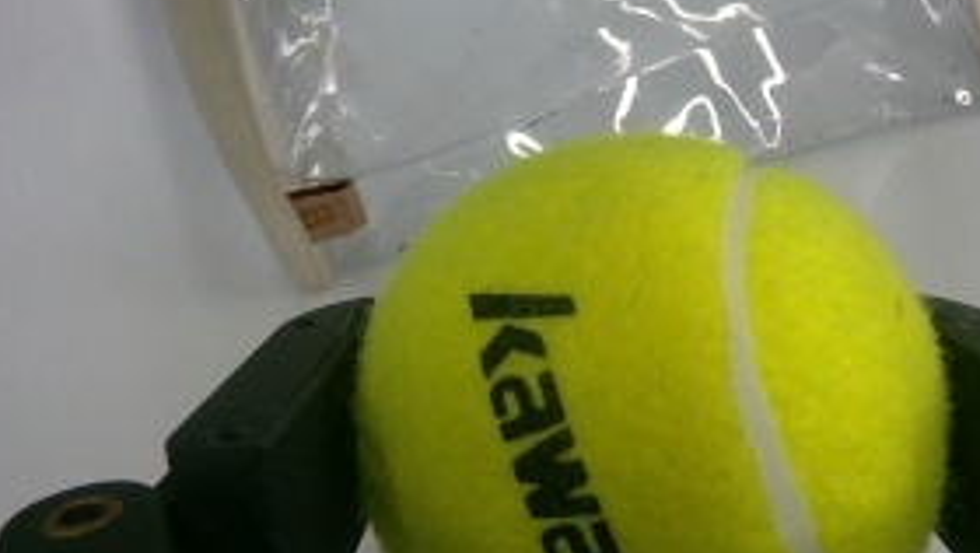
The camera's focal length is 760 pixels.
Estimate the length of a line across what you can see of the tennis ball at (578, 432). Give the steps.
Actual size ≈ 6.3 cm
Opposite edges: (362, 432), (946, 432)
Size in the image = 946 − 362 = 584 px
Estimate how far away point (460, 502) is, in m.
0.074
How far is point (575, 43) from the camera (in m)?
0.257
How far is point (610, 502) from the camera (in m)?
0.069
